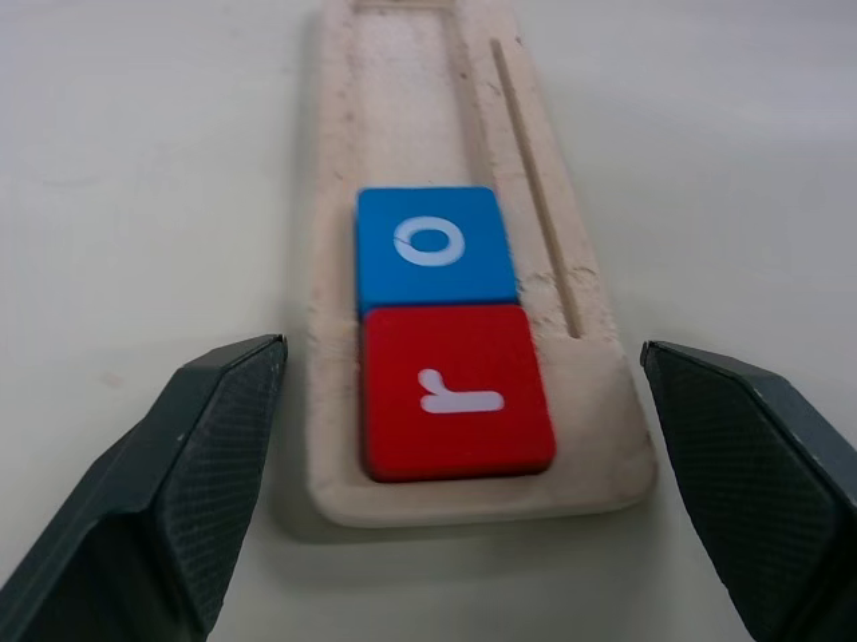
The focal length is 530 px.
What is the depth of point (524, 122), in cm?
13.7
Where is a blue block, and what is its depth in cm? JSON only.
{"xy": [433, 248], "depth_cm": 10.3}
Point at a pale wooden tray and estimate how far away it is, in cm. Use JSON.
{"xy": [433, 103], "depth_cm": 14.9}
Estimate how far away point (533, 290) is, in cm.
11.1
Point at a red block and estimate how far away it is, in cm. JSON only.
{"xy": [453, 395], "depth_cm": 8.7}
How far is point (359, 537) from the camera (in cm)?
9.2
